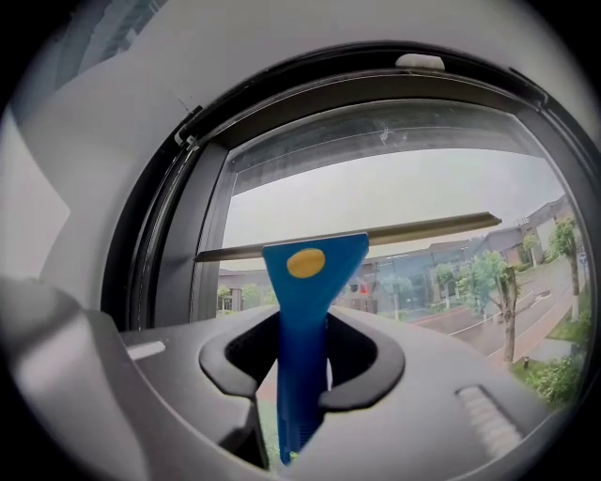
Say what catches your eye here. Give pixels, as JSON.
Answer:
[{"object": "blade", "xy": [413, 229]}, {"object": "blue handle", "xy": [303, 291]}]

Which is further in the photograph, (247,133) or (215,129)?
(247,133)

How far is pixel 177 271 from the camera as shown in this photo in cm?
15.0

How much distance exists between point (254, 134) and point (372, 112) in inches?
8.97

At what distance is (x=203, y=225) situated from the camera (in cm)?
20.1

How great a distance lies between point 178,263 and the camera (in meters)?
0.153

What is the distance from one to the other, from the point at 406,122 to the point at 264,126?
25.2 centimetres

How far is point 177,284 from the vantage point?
0.146 metres

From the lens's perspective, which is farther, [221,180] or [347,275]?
[221,180]

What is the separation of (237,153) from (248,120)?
0.074 meters

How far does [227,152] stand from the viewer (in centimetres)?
26.7

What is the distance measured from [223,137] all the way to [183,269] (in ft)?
0.868

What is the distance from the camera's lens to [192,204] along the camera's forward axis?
0.184 metres

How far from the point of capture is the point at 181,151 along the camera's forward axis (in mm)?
173

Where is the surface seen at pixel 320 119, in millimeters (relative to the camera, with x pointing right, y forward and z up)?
(31, 212, 214)

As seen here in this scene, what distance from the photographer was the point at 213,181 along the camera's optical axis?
0.229m

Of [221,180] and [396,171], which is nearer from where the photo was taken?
[396,171]

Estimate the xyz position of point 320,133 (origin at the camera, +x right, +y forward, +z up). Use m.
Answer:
(0.028, 0.202, 0.171)
